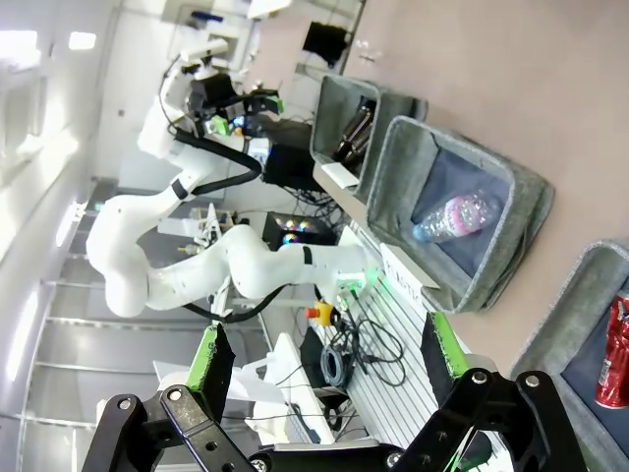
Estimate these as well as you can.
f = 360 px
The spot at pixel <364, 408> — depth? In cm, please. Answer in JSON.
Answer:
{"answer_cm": 99.3}
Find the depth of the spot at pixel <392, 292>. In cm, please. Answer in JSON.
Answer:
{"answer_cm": 94.2}
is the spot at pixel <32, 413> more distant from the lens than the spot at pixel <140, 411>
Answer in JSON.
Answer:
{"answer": true}
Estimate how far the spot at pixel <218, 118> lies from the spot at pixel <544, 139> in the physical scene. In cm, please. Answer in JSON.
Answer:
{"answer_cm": 50.8}
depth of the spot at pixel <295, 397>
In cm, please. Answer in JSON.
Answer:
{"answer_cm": 115.1}
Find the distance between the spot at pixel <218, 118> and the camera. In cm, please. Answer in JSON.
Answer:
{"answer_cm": 55.6}
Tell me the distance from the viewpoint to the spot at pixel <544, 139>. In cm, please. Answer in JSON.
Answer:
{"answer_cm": 42.4}
